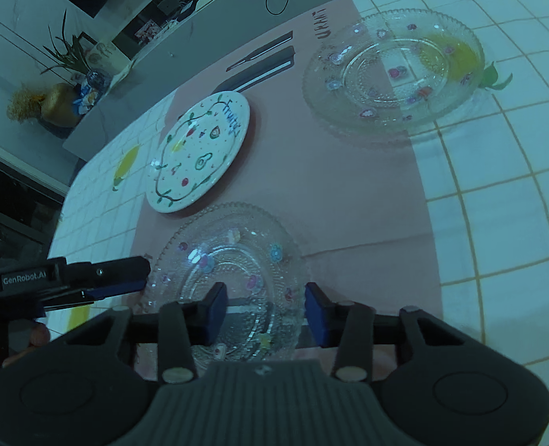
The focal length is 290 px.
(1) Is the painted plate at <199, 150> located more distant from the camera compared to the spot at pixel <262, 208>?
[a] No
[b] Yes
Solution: [b]
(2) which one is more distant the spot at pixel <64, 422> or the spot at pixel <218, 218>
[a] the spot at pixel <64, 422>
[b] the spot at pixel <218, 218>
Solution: [b]
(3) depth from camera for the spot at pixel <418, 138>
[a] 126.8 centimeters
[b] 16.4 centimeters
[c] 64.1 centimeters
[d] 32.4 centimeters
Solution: [b]
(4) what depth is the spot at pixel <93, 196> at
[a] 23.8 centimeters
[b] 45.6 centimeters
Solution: [b]
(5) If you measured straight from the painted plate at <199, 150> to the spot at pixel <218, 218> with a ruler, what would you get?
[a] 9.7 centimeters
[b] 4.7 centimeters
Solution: [a]
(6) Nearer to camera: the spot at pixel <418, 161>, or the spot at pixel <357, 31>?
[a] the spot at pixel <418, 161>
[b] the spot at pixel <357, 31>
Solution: [a]
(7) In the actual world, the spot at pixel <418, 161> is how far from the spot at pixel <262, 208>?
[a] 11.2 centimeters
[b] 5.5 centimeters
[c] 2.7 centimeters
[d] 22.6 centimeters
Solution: [a]
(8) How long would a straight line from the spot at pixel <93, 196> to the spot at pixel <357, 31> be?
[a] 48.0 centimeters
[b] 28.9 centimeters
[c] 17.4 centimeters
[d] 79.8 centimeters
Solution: [a]
